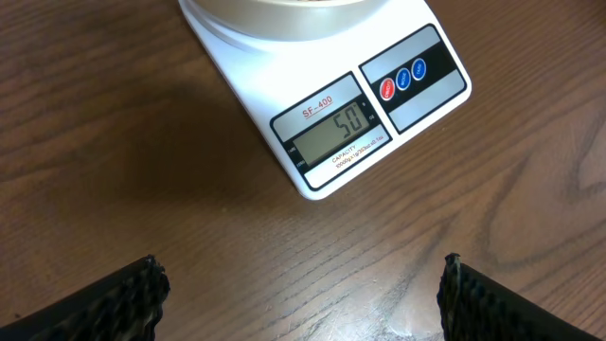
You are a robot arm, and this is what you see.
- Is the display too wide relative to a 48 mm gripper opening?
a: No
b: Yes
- a
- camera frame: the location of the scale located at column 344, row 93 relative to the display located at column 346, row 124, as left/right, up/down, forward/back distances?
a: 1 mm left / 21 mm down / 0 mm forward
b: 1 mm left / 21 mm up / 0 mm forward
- b
